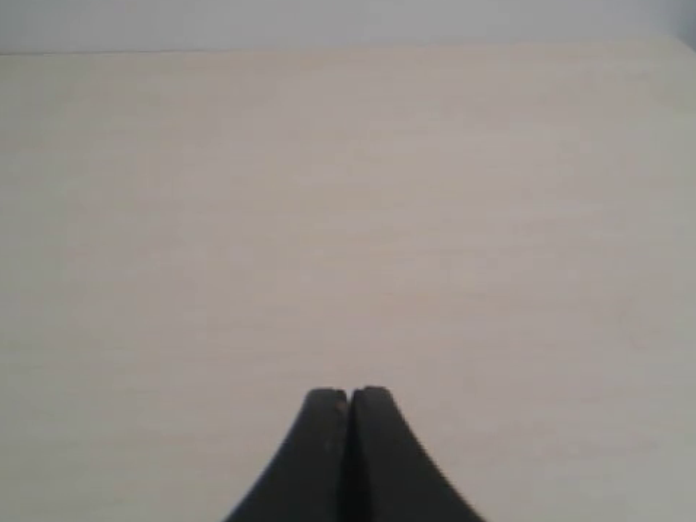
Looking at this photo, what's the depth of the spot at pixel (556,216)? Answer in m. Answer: 0.445
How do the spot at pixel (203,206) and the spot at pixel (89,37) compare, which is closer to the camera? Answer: spot at pixel (203,206)
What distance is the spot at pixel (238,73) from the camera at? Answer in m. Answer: 0.591
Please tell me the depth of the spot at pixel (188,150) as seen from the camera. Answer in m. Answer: 0.494
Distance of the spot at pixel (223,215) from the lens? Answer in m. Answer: 0.438
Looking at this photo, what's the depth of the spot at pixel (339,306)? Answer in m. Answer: 0.377
